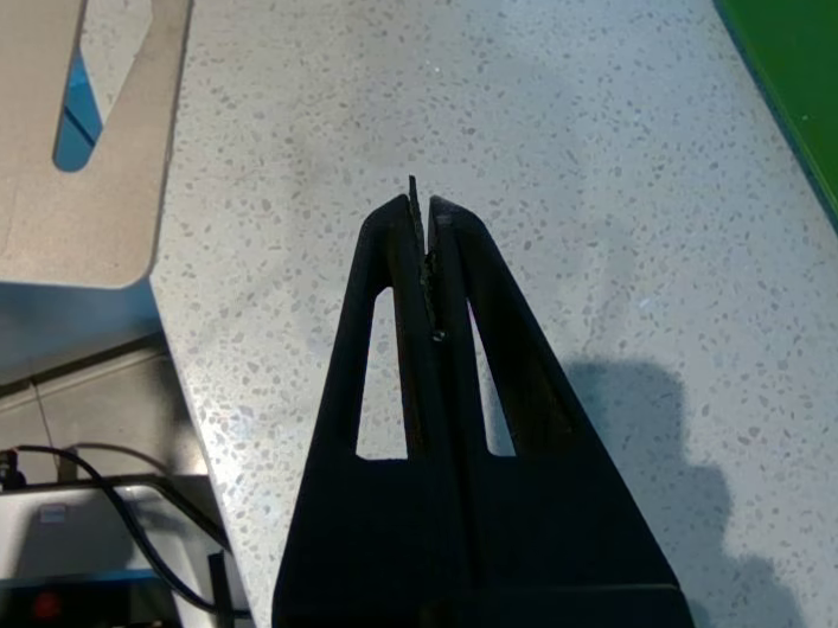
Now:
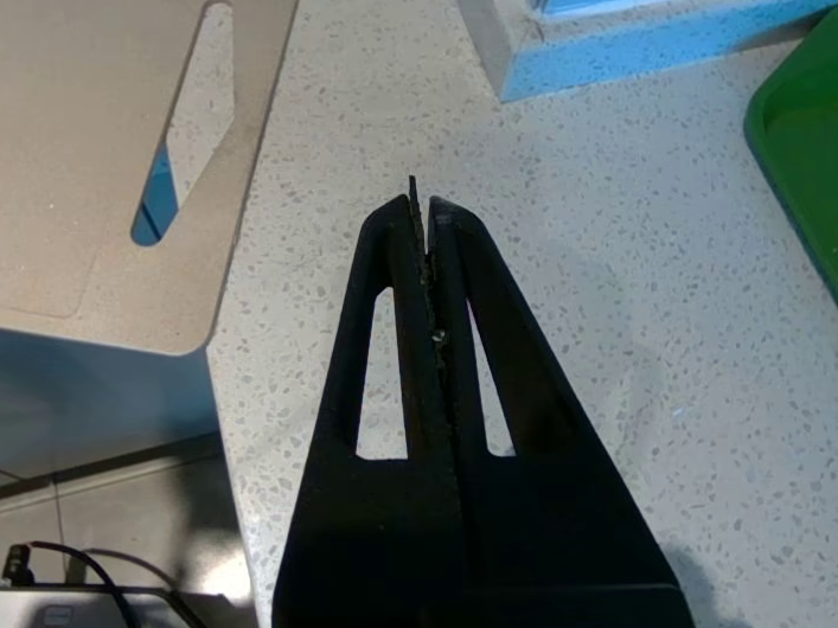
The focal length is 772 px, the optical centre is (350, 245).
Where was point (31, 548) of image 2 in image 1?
[18, 452]
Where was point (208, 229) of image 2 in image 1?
[137, 146]
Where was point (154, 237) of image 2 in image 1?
[79, 161]
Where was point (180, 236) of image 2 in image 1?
[107, 157]
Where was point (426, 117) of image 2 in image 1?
[366, 1]
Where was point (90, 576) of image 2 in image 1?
[81, 473]
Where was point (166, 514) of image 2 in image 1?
[149, 405]
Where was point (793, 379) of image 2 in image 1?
[761, 258]
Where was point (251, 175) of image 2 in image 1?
[179, 83]
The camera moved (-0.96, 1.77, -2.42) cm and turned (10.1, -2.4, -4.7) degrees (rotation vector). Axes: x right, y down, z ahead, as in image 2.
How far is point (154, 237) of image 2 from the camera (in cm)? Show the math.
Match in image 1: (79, 161)
Lens distortion: small
Without the rotation = (79, 161) rotated by (-10.1, 2.4, 4.7) degrees = (118, 277)
Parallax in y = 277 - 237 = 40 px
Pixels from centre = 277 - 245 = 32 px
Depth = (focal length * move down - pixels from centre * move ahead) / parallax = (772 * 1.77 - 32 * (-2.42)) / 40 = (1366.44 - (-77.44)) / 40 = 1443.88 / 40 = 36.1 cm
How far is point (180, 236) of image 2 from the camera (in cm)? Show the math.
Match in image 1: (107, 157)
Lens distortion: small
Without the rotation = (107, 157) rotated by (-10.1, 2.4, 4.7) degrees = (146, 276)
Parallax in y = 276 - 236 = 40 px
Pixels from centre = 276 - 245 = 31 px
Depth = (focal length * move down - pixels from centre * move ahead) / parallax = (772 * 1.77 - 31 * (-2.42)) / 40 = (1366.44 - (-75.02)) / 40 = 1441.46 / 40 = 36.0 cm
